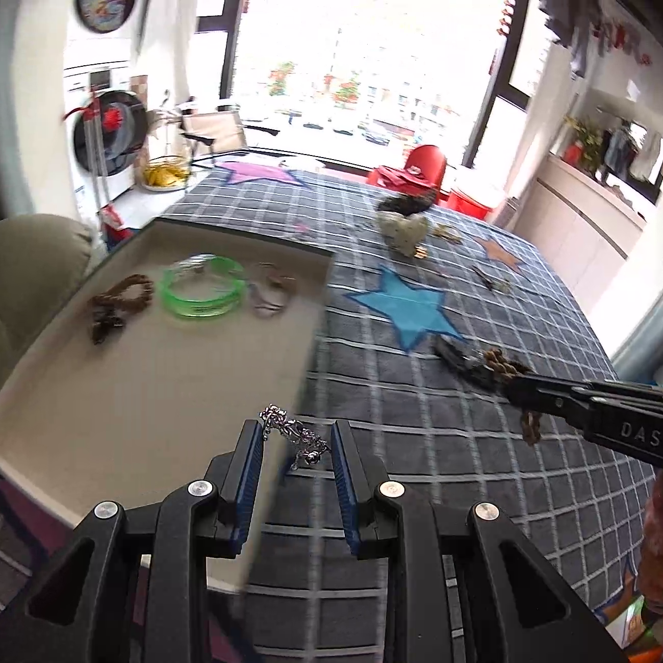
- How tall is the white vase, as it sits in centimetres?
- 5.2 cm.
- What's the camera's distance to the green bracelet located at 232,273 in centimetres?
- 29.5 cm.
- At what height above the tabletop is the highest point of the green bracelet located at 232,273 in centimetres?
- 1.6 cm.
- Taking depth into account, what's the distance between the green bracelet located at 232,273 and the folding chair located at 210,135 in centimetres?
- 157.7 cm.
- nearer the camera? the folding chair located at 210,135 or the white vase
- The white vase.
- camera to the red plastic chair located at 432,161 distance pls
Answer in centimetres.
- 151.1 cm.
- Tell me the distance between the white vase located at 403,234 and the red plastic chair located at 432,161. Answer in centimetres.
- 163.4 cm.
